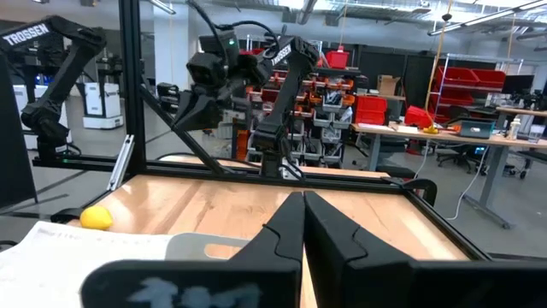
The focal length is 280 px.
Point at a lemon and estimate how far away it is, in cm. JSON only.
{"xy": [96, 217], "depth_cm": 46.2}
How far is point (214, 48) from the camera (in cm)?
49.6
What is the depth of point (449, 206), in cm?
270.3
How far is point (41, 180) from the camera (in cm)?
245.1
